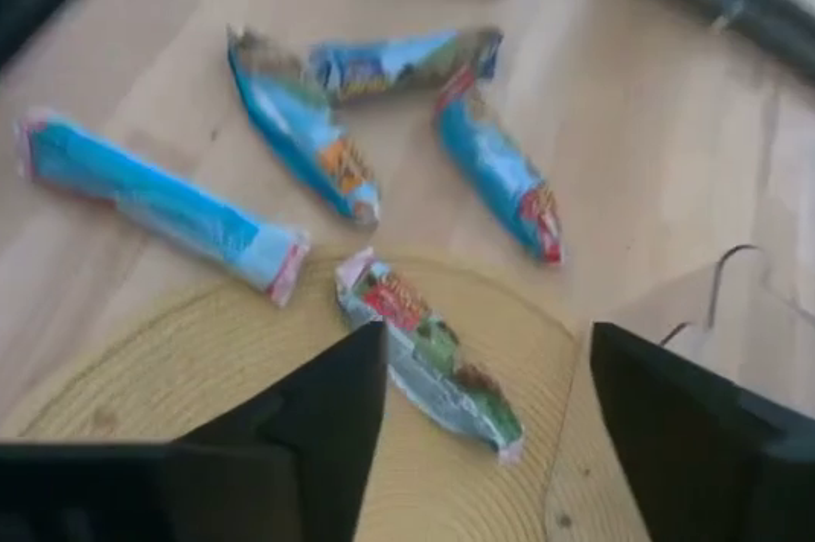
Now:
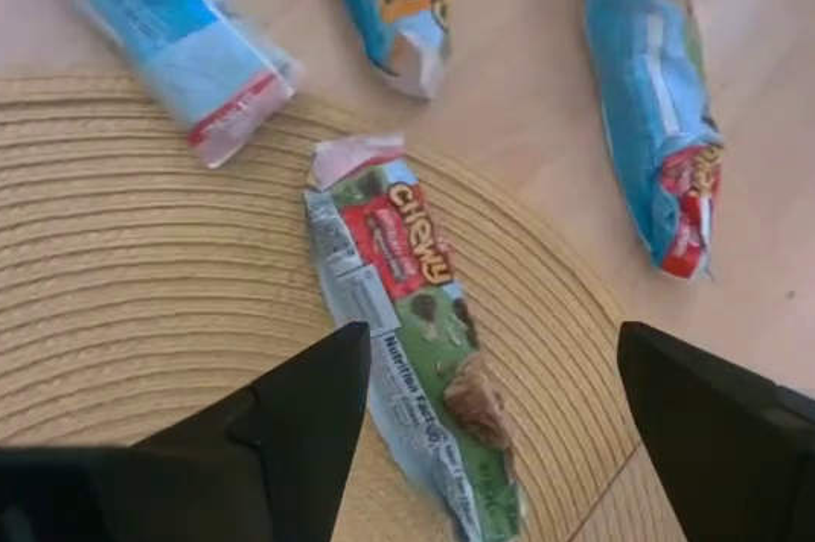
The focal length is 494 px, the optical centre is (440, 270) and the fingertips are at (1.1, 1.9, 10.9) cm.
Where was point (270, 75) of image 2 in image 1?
[296, 244]
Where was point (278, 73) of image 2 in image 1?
[299, 241]
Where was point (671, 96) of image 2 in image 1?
[506, 168]
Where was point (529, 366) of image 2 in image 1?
[492, 342]
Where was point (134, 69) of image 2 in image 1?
[227, 269]
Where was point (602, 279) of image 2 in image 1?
[514, 281]
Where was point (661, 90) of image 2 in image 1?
[499, 167]
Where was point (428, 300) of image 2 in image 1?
[424, 327]
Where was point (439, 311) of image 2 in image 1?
[432, 330]
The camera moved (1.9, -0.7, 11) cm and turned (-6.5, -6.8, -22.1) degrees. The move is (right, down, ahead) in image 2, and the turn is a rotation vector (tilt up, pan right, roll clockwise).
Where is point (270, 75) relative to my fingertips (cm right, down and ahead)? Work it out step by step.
Match in image 1: (296, 244)
Lens distortion: small
With the camera's turn undone = (296, 244) rotated by (6.5, 6.8, 22.1) degrees = (385, 149)
Disparity in x = 385 - 270 = 115 px
Pixels from centre = 385 - 440 = -55 px
Depth = (focal length · move right - pixels from centre · move ahead) / disparity = (494 · 1.9 - (-55) · 11) / 115 = (938.6 - (-605)) / 115 = 1543.6 / 115 = 13.4 cm
Right of the camera = (x - centre x) · depth / focal length = (270 - 440) · 13.4 / 494 = -4.6 cm
Down from the camera = (y - centre y) · depth / focal length = (75 - 270) · 13.4 / 494 = -5.3 cm
Offset = (right, down, depth) - fingertips = (-4.6, -5.3, 13.4) - (1.1, 1.9, 10.9) = (-5.7, -7.2, 2.5) cm
Would the fingertips close on that exact spot? no
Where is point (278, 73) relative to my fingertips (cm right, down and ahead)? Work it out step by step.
Match in image 1: (299, 241)
Lens distortion: small
With the camera's turn undone = (299, 241) rotated by (6.5, 6.8, 22.1) degrees = (389, 147)
Disparity in x = 389 - 278 = 111 px
Pixels from centre = 389 - 440 = -51 px
Depth = (focal length · move right - pixels from centre · move ahead) / disparity = (494 · 1.9 - (-51) · 11) / 111 = (938.6 - (-561)) / 111 = 1499.6 / 111 = 13.5 cm
Right of the camera = (x - centre x) · depth / focal length = (278 - 440) · 13.5 / 494 = -4.4 cm
Down from the camera = (y - centre y) · depth / focal length = (73 - 270) · 13.5 / 494 = -5.4 cm
Offset = (right, down, depth) - fingertips = (-4.4, -5.4, 13.5) - (1.1, 1.9, 10.9) = (-5.5, -7.3, 2.6) cm
Would the fingertips close on that exact spot? no
